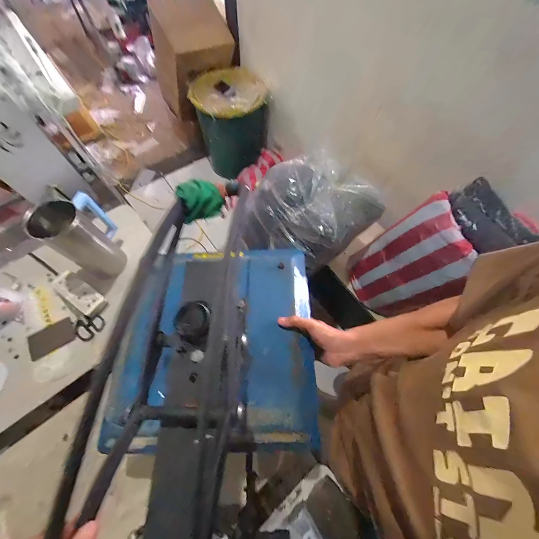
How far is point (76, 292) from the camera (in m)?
0.64
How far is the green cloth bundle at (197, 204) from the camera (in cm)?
47.3
